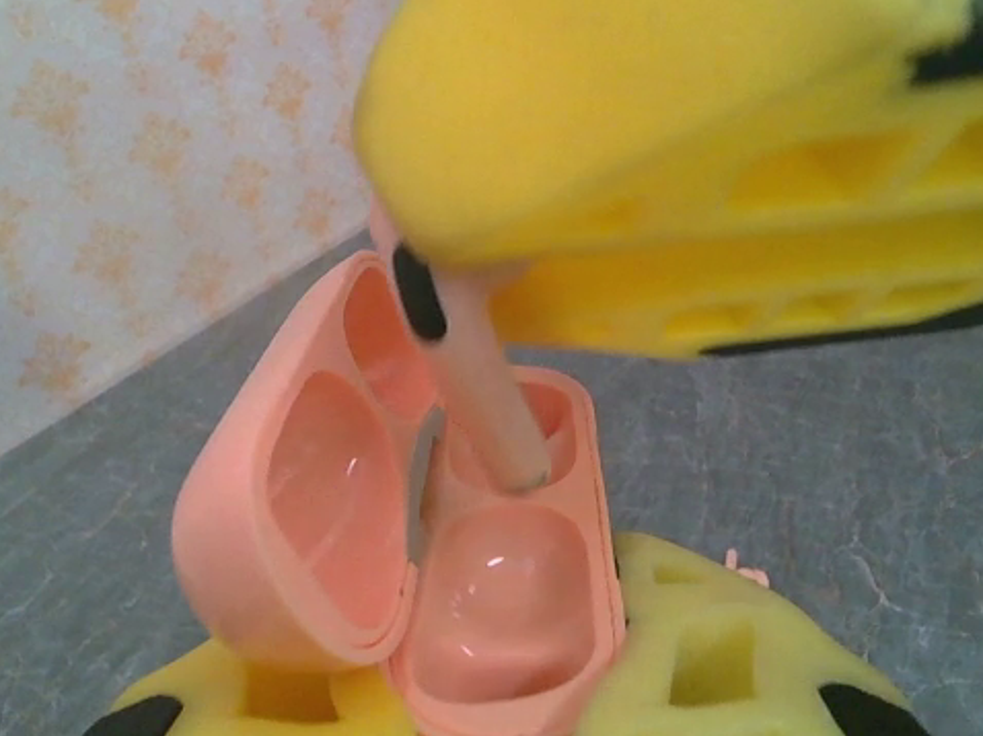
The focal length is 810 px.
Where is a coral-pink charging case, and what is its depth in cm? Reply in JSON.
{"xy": [494, 640], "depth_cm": 7.1}
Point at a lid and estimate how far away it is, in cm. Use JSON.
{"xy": [258, 486], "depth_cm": 5.8}
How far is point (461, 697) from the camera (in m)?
0.07
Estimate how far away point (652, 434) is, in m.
0.55
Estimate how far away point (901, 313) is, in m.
0.09
